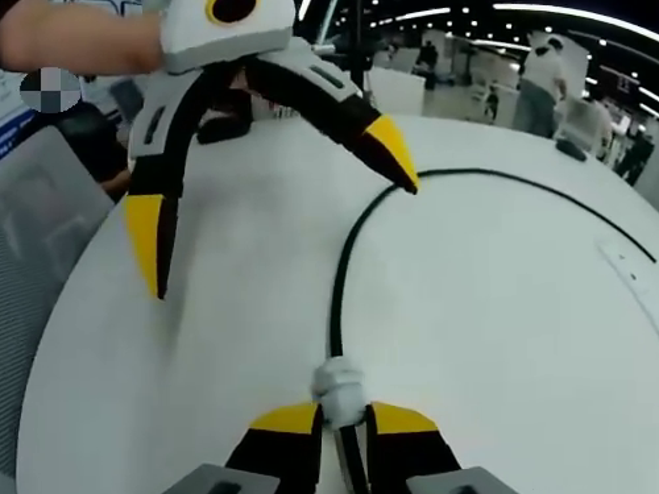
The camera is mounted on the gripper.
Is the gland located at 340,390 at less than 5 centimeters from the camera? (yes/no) No
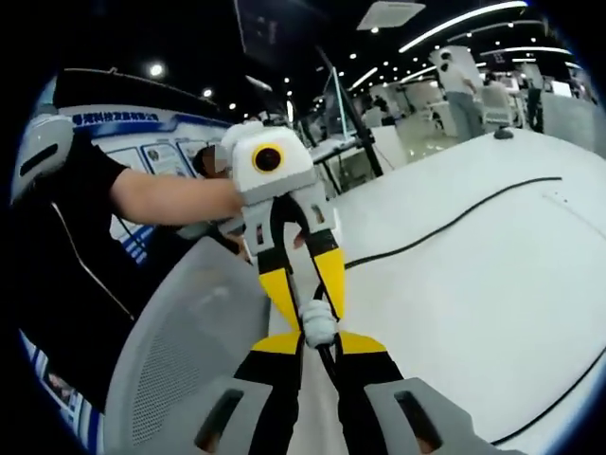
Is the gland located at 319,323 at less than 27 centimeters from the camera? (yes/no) Yes
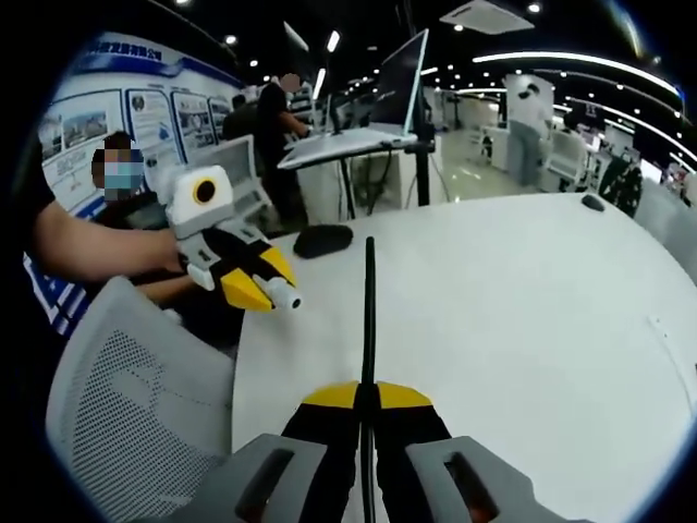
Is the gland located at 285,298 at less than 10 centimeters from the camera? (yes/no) No
